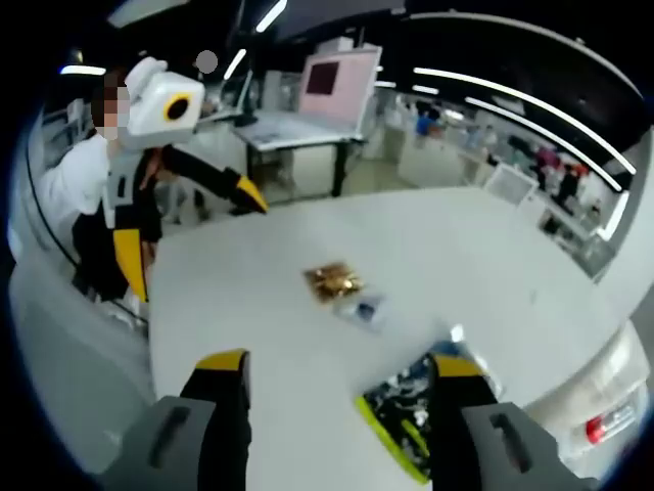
Q: in the picture how much farther away the point at (456, 253) is than the point at (289, 250)
Give it in centimetres. Write numbers in words.
A: Six centimetres.
Q: in the picture how much farther away the point at (470, 114) is than the point at (500, 229)
Give it in centimetres. Write numbers in words.
A: Two hundred seven centimetres.
Q: in the picture how much farther away the point at (355, 103) is than the point at (402, 322)
Give it in centimetres. Write numbers in words.
A: Eighteen centimetres.
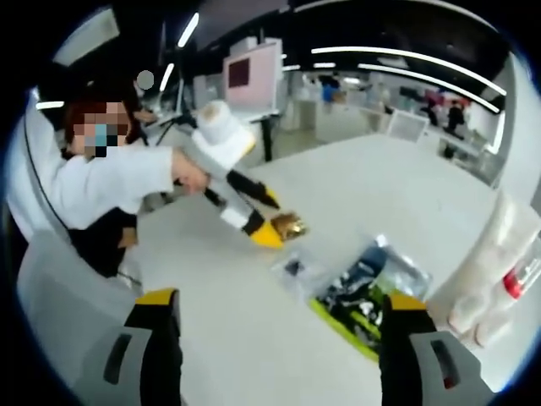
Q: in the picture how much farther away the point at (294, 117) is than the point at (431, 211)
Give it in centimetres. Write numbers in words.
A: Two hundred sixty-six centimetres.
Q: in the picture how much farther away the point at (385, 154) is than the point at (362, 189)
Give it in centimetres. Write numbers in words.
A: Nineteen centimetres.
Q: in the picture how much farther away the point at (335, 128) is than the point at (241, 186)
Give it in centimetres. Write numbers in words.
A: Two hundred twelve centimetres.
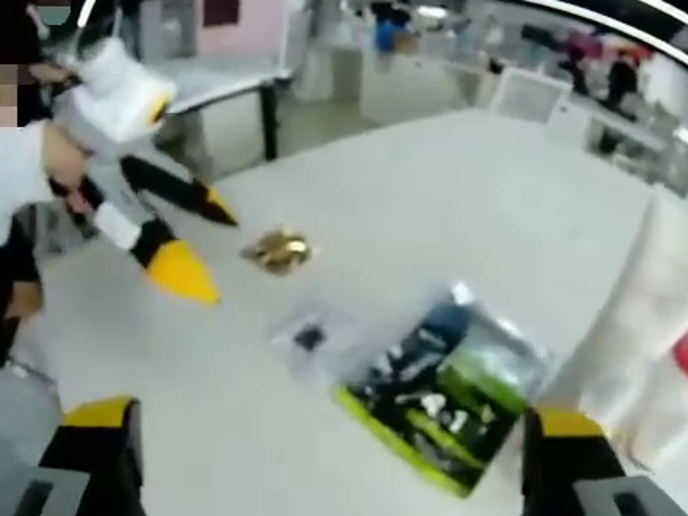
Q: in the picture how much farther away the point at (475, 66) is than the point at (469, 165)
Give it in centimetres. Write numbers in words.
A: One hundred fifty-one centimetres.
Q: in the picture how much farther away the point at (229, 256) is than the point at (596, 378)
Give it in centimetres. Write numbers in words.
A: Twenty-one centimetres.
Q: in the picture how much farther away the point at (461, 49) is than the point at (596, 245)
Give it in centimetres. Write numbers in words.
A: Two hundred nine centimetres.
